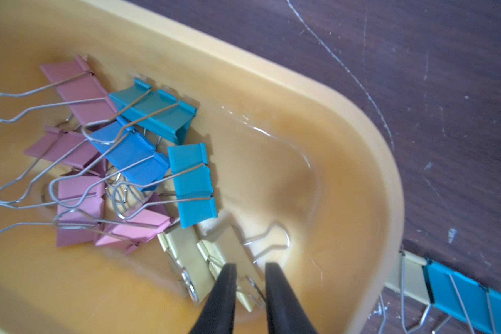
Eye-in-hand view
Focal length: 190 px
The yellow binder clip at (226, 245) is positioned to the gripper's left.
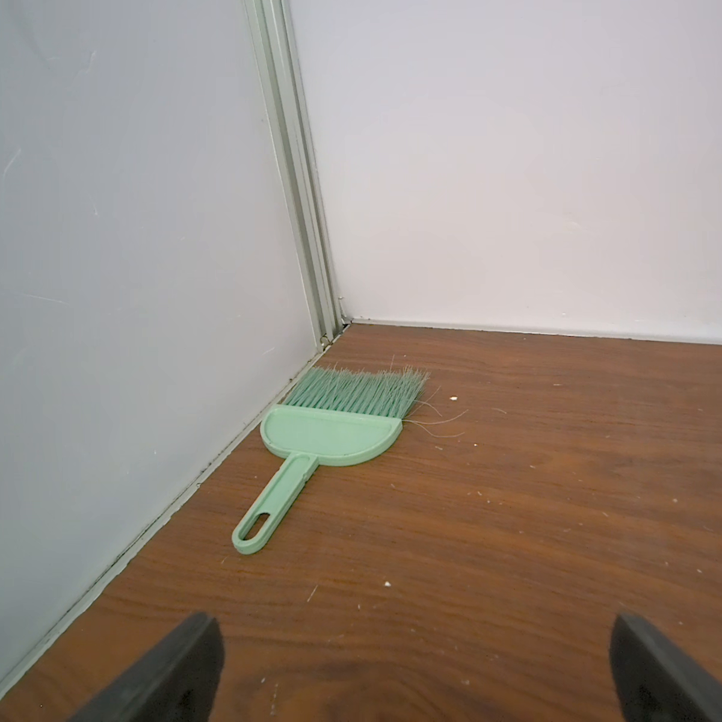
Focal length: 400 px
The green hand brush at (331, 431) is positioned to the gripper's left.
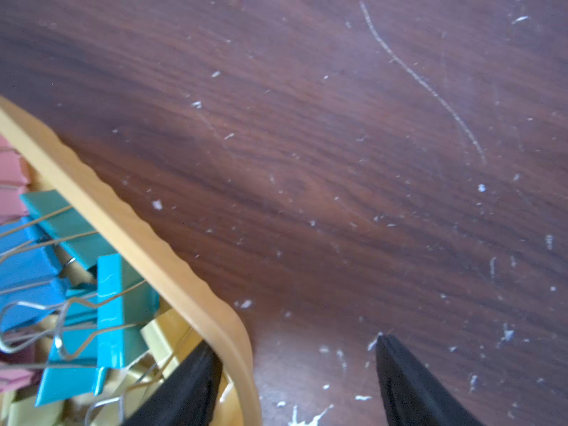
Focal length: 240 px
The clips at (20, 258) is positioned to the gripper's left.
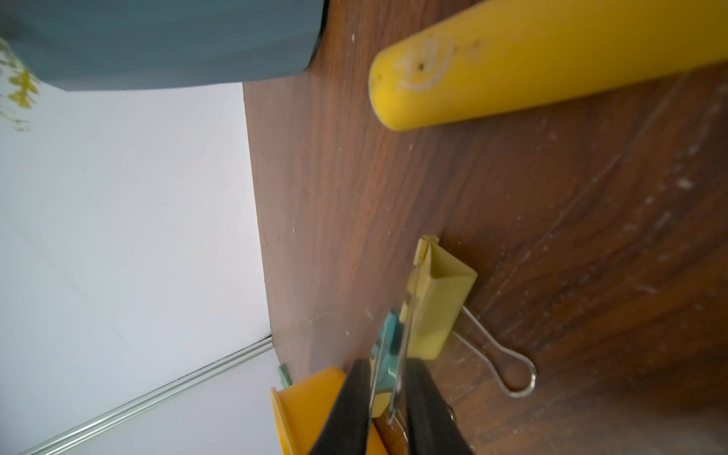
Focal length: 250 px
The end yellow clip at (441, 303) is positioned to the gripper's right.
